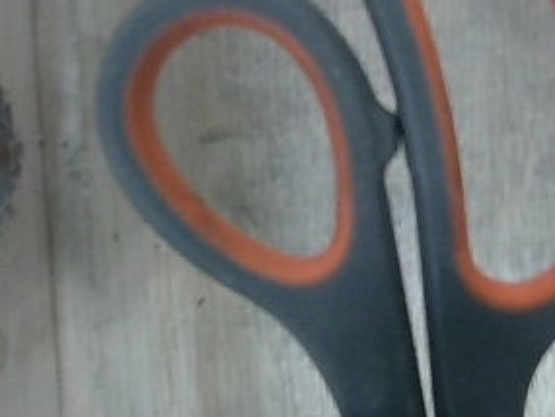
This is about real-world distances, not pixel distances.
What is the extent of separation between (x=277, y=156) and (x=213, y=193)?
0.068ft

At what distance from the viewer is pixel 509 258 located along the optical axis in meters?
0.248

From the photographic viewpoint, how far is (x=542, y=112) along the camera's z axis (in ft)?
0.792

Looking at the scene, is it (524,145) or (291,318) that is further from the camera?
(524,145)

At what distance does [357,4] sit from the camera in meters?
0.244

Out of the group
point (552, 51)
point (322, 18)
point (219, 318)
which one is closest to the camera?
point (322, 18)

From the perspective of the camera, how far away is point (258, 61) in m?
0.256

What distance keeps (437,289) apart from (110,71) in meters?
0.060

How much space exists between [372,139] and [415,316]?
0.099 meters

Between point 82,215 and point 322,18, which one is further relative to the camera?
point 82,215

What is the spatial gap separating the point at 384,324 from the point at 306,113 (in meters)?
0.125

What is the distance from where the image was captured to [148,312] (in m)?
0.271

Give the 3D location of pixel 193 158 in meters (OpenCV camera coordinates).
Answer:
(-0.023, -0.014, 0.258)

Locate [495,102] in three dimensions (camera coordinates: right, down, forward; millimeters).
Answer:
(59, -29, 244)

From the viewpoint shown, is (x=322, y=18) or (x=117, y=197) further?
(x=117, y=197)

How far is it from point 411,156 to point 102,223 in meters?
0.152

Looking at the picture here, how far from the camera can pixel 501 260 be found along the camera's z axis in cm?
24.9

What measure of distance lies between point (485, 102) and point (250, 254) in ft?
0.408

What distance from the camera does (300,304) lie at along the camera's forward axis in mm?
142

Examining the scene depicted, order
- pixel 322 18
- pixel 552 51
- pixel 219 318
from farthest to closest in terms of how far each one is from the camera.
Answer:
pixel 219 318 → pixel 552 51 → pixel 322 18

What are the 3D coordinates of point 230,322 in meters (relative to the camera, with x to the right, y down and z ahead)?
(-0.013, 0.033, 0.267)

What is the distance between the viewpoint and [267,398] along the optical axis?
0.268 m

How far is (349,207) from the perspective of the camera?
138 millimetres
